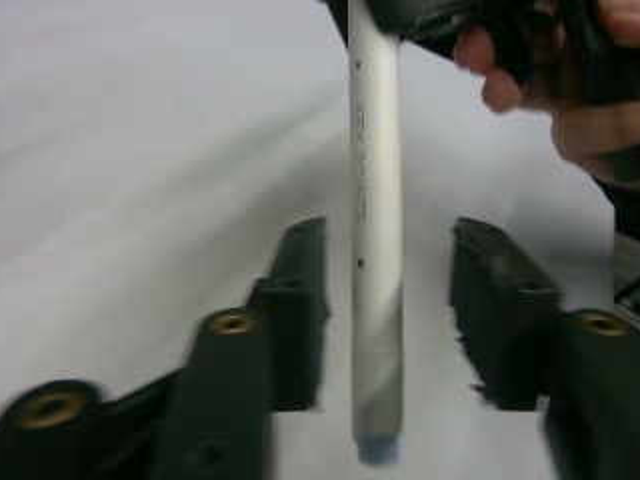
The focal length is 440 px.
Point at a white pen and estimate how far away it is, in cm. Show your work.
Pixel: (375, 249)
Endpoints: (354, 225), (400, 224)
Size in pixels = sqrt((400 - 354)^2 + (225 - 224)^2) = 46 px
Physical size ≈ 1.1 cm
Depth = focal length * physical size / size in pixels = 440 * 1.1 / 46 = 10.5 cm
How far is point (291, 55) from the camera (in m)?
0.387
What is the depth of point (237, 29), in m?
0.395
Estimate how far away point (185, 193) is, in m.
0.235
